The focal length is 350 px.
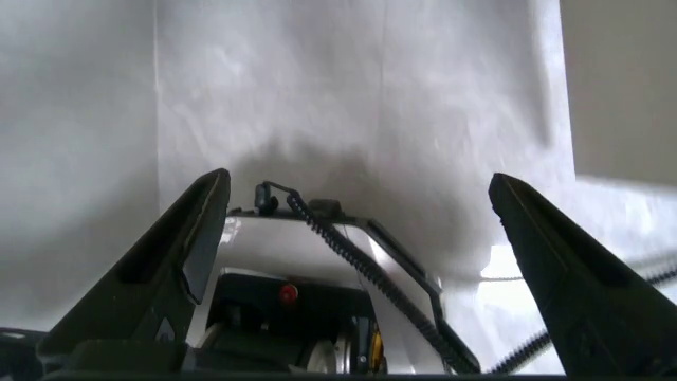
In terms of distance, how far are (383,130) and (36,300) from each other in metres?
0.739

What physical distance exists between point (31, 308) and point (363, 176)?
2.211 feet

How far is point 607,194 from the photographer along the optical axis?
2.043 ft

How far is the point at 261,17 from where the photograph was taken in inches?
30.69

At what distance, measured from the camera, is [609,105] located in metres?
0.433

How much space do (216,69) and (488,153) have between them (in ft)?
2.090

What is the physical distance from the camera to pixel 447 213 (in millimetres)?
696

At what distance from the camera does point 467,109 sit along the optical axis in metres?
0.681

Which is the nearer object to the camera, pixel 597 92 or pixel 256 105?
pixel 597 92

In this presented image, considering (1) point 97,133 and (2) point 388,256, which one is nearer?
(2) point 388,256

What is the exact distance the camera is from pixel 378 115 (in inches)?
28.66

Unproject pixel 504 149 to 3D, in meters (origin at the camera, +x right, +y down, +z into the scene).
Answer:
(0.320, -0.076, 0.665)

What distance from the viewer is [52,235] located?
651mm

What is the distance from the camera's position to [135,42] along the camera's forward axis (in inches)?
30.83

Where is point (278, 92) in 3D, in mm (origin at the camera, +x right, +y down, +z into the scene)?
(-134, -220, 786)

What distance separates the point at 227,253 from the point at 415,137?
42.3 cm

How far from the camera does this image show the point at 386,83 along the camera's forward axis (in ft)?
2.370

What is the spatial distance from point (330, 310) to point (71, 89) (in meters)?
0.640

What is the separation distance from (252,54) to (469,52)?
47.1cm

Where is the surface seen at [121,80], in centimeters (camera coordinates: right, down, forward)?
(-48.0, -24.0, 76.0)

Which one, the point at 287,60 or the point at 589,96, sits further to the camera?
the point at 287,60
